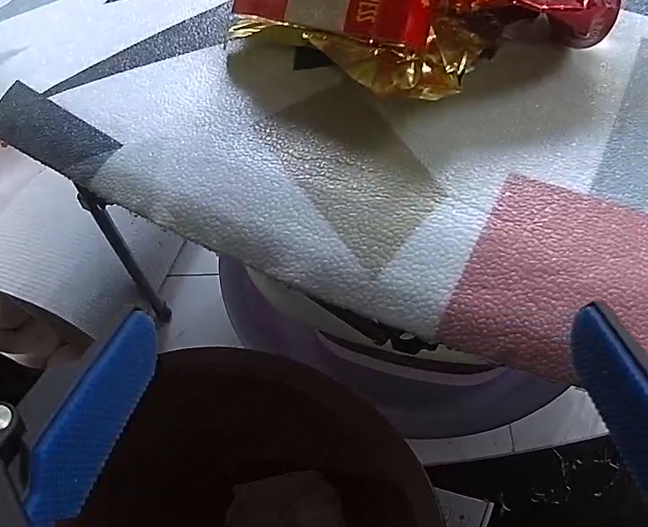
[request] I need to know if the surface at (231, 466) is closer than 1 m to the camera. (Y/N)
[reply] Y
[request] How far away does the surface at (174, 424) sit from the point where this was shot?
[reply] roughly 0.363 m
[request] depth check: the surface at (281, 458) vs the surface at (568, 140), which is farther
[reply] the surface at (281, 458)
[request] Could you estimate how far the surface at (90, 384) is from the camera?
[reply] roughly 0.090 m
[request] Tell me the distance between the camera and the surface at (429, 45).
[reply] roughly 0.188 m
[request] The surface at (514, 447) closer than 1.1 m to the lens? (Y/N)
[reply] Y
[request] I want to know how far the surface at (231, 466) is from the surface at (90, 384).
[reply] roughly 0.371 m
